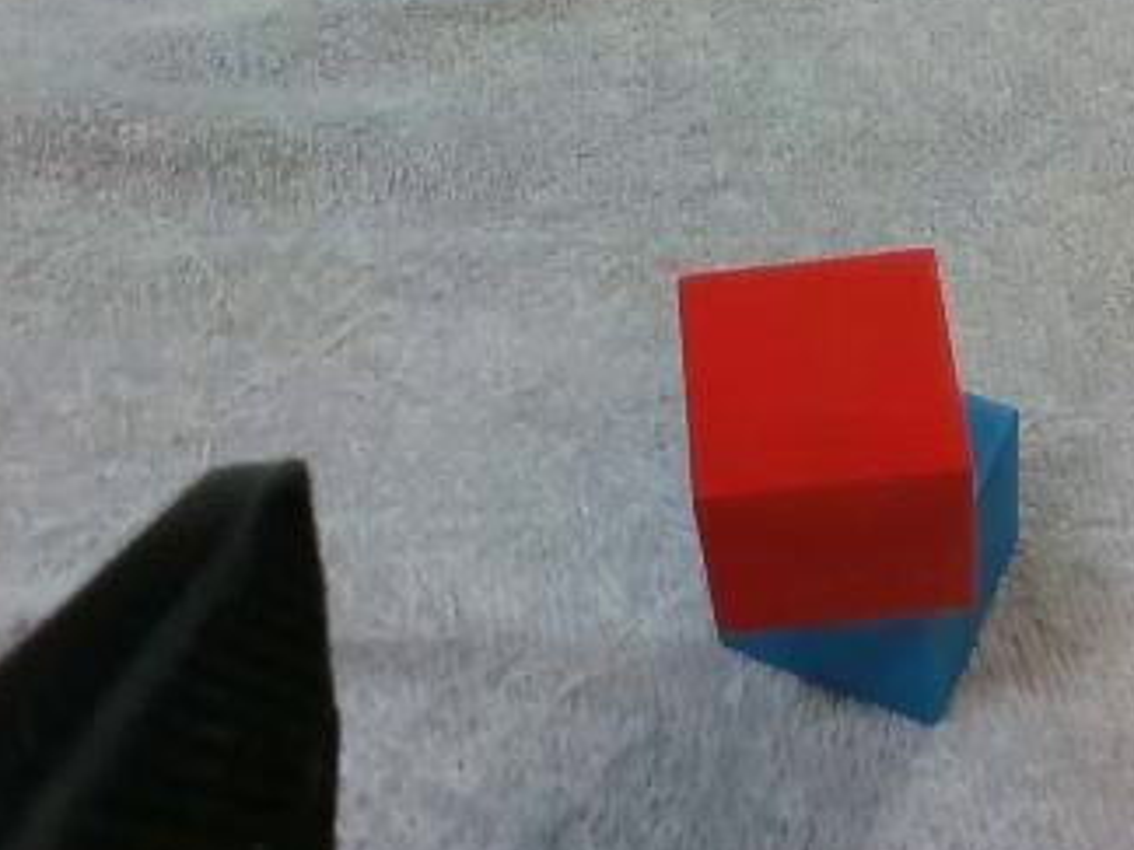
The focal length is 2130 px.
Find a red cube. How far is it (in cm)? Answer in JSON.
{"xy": [831, 456], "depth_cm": 29.6}
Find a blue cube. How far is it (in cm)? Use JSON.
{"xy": [901, 666], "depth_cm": 33.4}
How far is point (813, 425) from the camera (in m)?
0.30
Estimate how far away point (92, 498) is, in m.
0.39
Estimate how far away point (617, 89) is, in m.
0.45
